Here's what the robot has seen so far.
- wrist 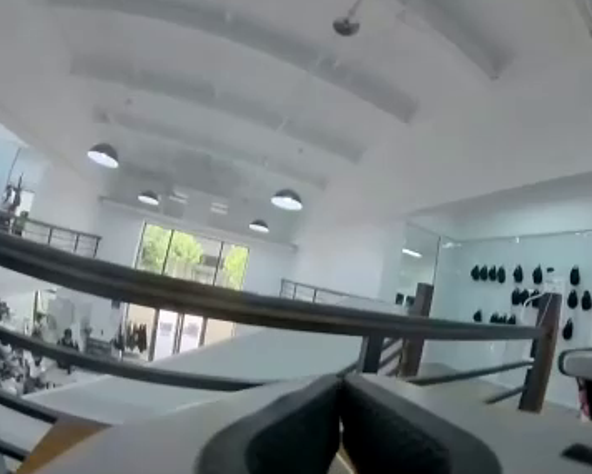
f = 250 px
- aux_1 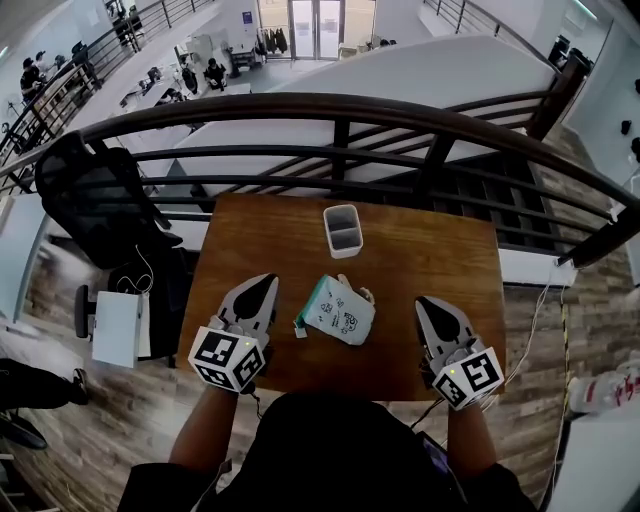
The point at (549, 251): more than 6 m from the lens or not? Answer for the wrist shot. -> No
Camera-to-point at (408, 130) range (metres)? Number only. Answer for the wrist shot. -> 3.54
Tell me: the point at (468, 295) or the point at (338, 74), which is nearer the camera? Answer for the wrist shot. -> point at (338, 74)
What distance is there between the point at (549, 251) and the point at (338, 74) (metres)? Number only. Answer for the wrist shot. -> 4.01
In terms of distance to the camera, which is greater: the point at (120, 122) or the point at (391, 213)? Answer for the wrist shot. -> point at (120, 122)
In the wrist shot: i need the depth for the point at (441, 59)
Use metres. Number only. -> 2.29
